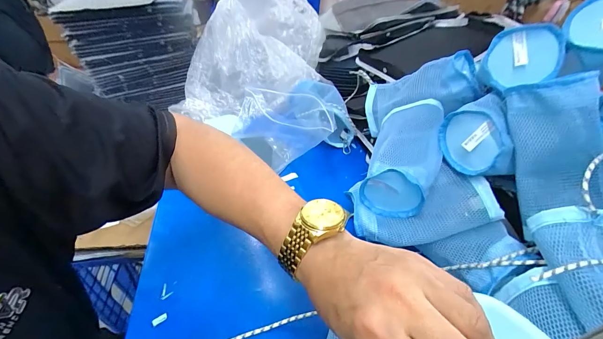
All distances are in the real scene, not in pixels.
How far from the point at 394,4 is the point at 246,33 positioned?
67.8 cm

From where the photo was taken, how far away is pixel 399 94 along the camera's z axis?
576mm

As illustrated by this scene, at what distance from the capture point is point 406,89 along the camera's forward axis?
0.57 m

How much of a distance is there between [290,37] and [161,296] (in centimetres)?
77.5

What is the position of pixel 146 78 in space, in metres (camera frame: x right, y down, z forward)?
(-0.477, -0.280, 0.877)

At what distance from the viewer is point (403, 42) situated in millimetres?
754

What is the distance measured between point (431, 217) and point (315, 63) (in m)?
0.65

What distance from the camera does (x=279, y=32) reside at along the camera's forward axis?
833 millimetres

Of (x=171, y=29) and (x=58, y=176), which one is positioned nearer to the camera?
(x=58, y=176)

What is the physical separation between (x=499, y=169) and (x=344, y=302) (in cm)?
32.4

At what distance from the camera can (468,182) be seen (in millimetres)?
409

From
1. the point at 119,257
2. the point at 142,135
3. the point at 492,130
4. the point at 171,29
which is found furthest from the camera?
the point at 171,29

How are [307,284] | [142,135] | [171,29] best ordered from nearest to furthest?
1. [307,284]
2. [142,135]
3. [171,29]

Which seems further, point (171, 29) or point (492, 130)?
point (171, 29)

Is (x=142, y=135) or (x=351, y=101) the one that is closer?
(x=142, y=135)

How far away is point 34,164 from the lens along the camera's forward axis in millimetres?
215

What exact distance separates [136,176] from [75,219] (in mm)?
72

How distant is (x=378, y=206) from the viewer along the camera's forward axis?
450 millimetres

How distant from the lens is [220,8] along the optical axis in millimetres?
827

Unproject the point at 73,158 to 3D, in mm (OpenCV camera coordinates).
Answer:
(-186, -9, 233)

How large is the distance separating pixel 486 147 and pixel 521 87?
0.08m

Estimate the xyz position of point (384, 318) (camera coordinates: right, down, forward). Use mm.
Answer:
(46, 82, 158)

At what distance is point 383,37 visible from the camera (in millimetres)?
888
